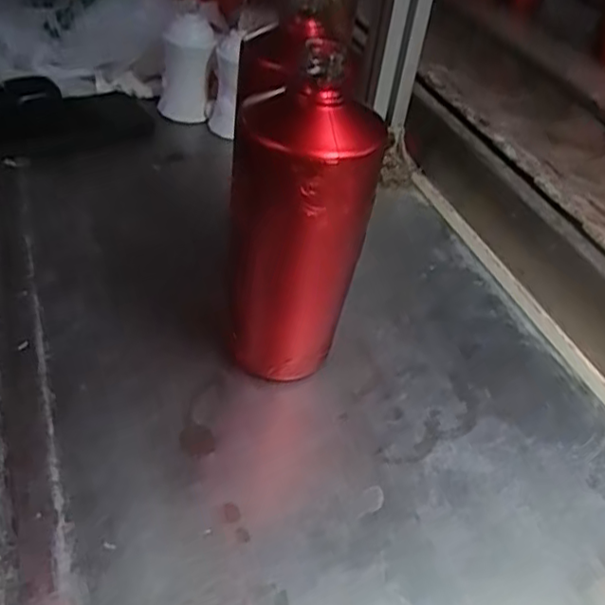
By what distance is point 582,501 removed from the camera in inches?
16.30

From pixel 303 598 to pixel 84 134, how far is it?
528 millimetres

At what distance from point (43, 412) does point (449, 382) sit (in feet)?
0.918

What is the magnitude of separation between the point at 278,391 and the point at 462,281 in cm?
21.8

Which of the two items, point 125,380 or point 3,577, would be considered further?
point 125,380

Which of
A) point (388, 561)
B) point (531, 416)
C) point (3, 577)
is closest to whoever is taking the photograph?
point (3, 577)

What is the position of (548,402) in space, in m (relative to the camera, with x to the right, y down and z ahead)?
(0.182, 0.074, 0.478)

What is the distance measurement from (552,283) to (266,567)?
0.385 metres

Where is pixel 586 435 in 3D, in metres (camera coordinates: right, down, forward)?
(0.199, 0.094, 0.454)

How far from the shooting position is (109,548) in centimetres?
34.3

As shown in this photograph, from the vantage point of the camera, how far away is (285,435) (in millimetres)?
415

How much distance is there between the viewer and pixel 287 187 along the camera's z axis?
345mm

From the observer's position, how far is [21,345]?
431 mm

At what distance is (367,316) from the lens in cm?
50.8

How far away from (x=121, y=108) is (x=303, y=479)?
1.710 ft

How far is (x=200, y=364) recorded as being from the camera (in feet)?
1.494

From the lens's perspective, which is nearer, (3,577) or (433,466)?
(3,577)

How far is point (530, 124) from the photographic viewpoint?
30.83 inches

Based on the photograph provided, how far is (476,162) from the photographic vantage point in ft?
2.186

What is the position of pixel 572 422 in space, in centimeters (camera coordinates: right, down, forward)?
(19.3, 8.6, 46.2)

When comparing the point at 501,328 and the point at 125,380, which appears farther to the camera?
the point at 501,328

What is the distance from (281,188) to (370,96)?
15.20 inches

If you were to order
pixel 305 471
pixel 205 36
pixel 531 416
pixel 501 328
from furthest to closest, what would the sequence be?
pixel 205 36 > pixel 501 328 > pixel 531 416 > pixel 305 471
